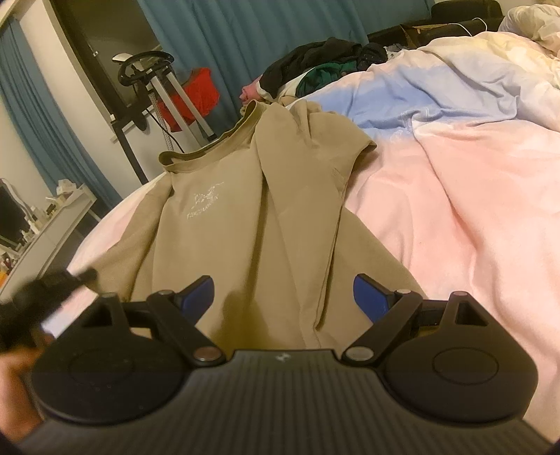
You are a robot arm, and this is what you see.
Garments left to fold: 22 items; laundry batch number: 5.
Q1. How far into the scene is the bed at x=455, y=195, counting from the camera in centimeters? Format: JSON
A1. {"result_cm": 17.0}

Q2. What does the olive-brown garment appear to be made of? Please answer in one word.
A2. Fabric.

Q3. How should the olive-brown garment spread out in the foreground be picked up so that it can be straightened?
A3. Grip it gently at both shoulders and lift it slowly so that it hangs without bunching.

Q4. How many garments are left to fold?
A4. 22 items.

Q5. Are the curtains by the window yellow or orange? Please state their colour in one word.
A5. Blue.

